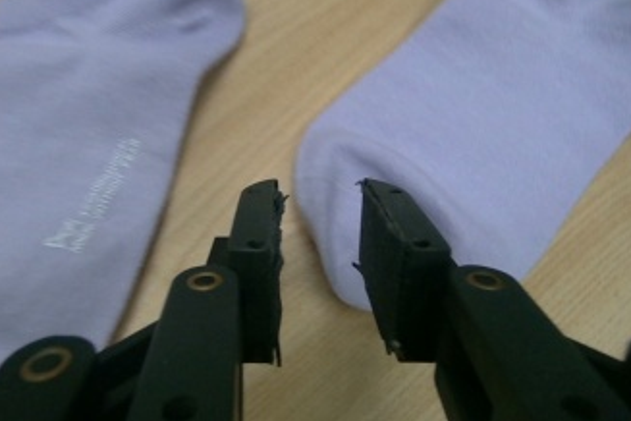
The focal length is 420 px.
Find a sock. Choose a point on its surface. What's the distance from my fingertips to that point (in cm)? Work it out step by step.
Where the fingertips would meet: at (313, 219), depth: about 11.4 cm
Sock: at (487, 118), depth: about 14.5 cm
Forward = object depth - fingertip depth = 14.5 - 11.4 = 3.1 cm
Right of the fingertips: about 6.3 cm
Down from the fingertips: about -3.3 cm
Distance = sqrt(forward^2 + right^2 + down^2) = sqrt(3.1^2 + 6.3^2 + (-3.3)^2) = 7.8 cm
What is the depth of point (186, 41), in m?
0.155
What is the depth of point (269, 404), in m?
0.118
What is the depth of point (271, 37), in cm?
16.2
